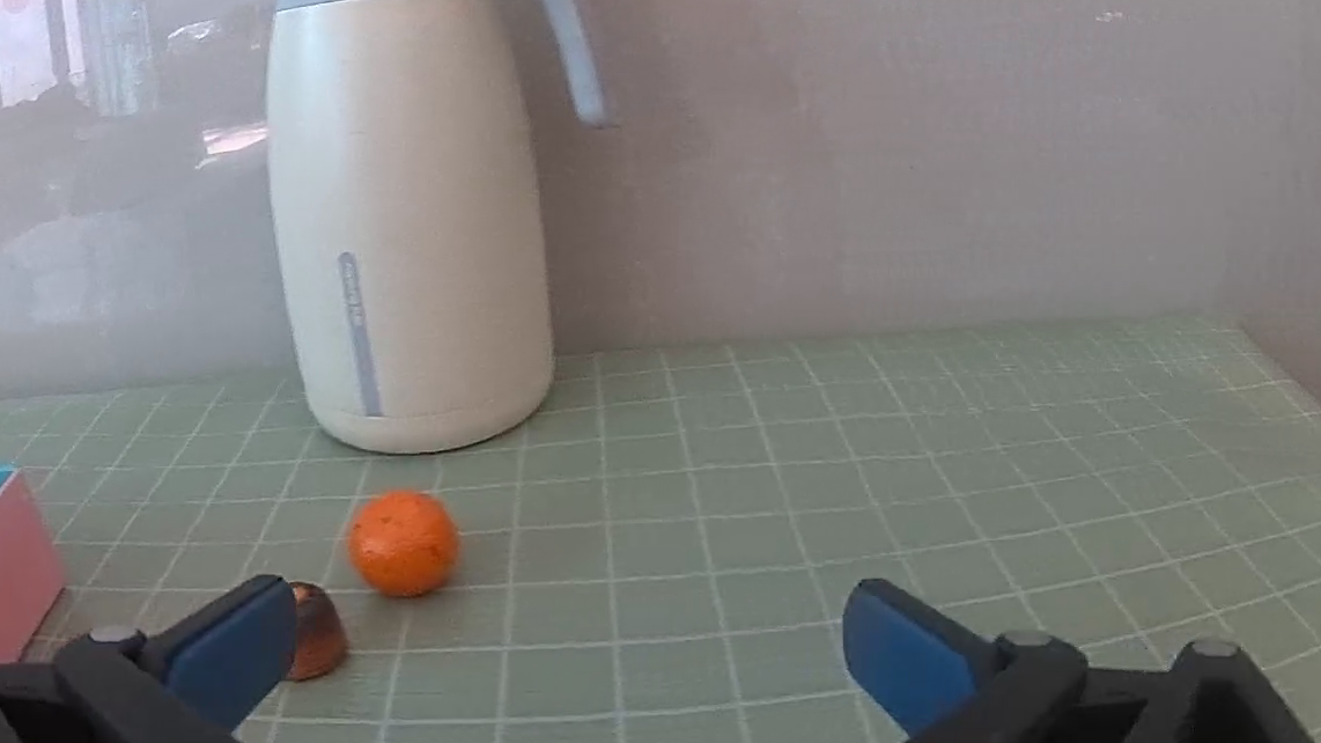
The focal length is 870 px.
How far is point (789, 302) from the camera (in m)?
0.504
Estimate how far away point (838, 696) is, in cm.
24.9
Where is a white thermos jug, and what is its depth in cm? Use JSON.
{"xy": [404, 168], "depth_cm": 35.4}
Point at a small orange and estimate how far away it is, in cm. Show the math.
Pixel: (404, 538)
Endpoints: (347, 544), (458, 544)
Span in pixels = 458 − 347 = 111 px
Actual span ≈ 4.0 cm
Distance = focal length × actual span ÷ span in pixels = 870 × 4.0 ÷ 111 = 31.4 cm
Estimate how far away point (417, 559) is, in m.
0.296
